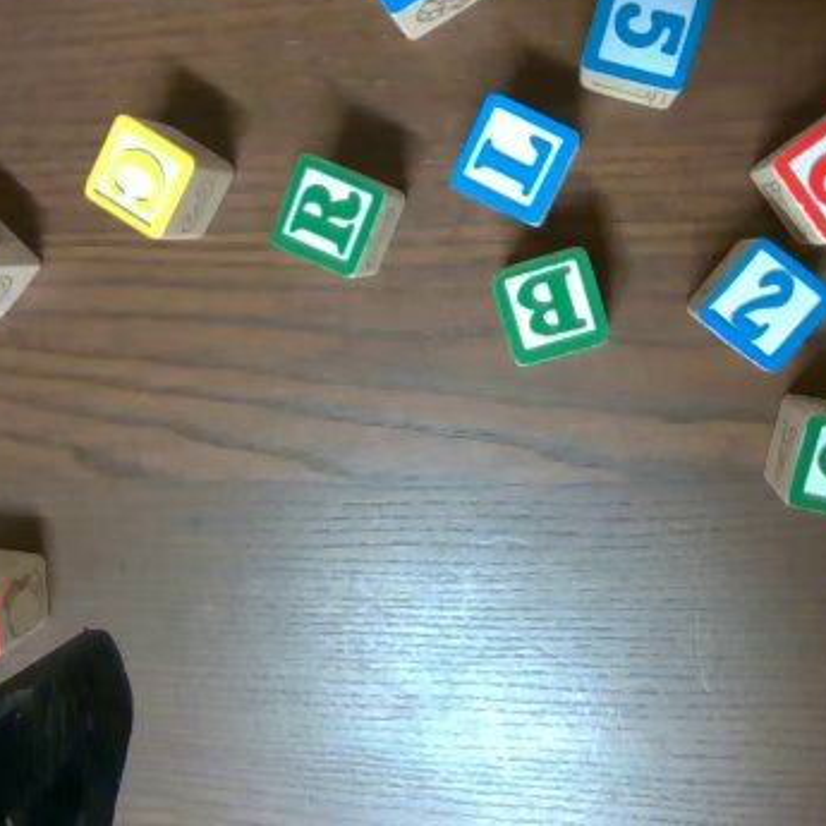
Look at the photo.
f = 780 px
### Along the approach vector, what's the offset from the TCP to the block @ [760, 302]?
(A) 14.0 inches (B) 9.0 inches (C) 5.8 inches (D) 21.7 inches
(C) 5.8 inches

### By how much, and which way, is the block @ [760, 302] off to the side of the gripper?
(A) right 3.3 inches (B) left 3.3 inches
(A) right 3.3 inches

